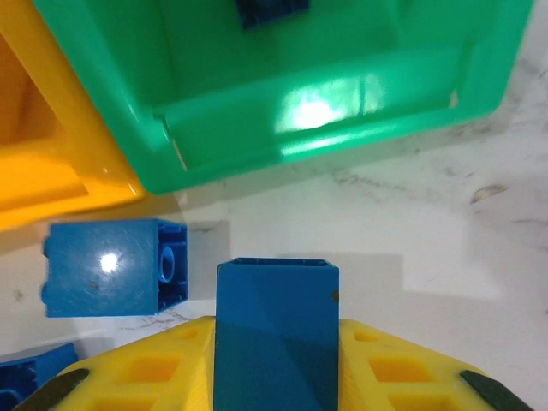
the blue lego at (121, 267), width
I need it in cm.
3.1 cm
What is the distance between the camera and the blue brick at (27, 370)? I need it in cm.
11.7 cm
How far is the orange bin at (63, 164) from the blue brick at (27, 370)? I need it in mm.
75 mm
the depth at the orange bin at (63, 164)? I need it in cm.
10.3 cm
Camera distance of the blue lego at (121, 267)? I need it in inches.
4.4 in
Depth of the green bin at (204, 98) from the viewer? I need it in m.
0.096 m
